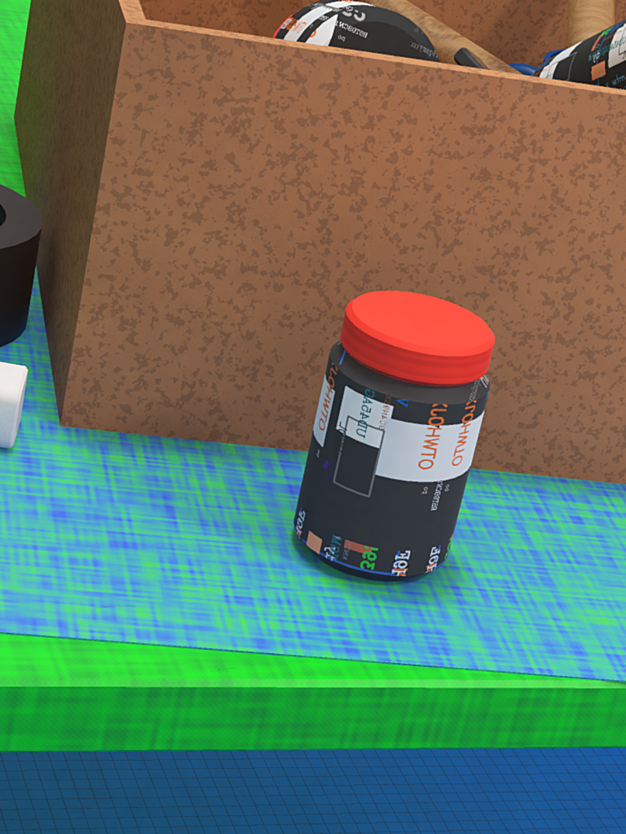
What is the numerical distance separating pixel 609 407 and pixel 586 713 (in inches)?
7.10

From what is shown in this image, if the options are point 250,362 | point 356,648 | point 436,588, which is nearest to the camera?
point 356,648

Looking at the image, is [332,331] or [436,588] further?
[332,331]

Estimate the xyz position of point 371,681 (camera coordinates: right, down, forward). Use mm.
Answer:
(20, 92, 765)

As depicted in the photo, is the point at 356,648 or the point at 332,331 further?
the point at 332,331

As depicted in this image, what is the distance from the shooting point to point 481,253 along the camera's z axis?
897 millimetres

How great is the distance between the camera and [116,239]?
0.868m

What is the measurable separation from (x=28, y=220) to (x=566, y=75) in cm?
25.5

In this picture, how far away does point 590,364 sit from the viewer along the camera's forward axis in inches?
36.52

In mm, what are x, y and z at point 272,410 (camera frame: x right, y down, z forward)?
(-17, -3, 912)

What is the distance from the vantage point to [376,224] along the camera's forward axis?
0.883 meters

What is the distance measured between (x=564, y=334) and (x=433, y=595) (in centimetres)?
14.8

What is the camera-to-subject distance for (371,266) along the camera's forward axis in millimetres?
891

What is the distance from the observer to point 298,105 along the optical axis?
85.6 cm

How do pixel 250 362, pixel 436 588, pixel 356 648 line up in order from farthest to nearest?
pixel 250 362, pixel 436 588, pixel 356 648

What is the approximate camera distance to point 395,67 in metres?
0.856

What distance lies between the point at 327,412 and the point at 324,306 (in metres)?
0.091

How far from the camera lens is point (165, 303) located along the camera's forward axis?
34.77 inches

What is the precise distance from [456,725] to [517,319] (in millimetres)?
200

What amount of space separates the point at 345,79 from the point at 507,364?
0.145 m

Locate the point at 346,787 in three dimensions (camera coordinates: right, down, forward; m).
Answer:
(0.033, 0.368, 2.195)

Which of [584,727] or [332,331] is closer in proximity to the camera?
[584,727]

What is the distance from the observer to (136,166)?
0.856 meters
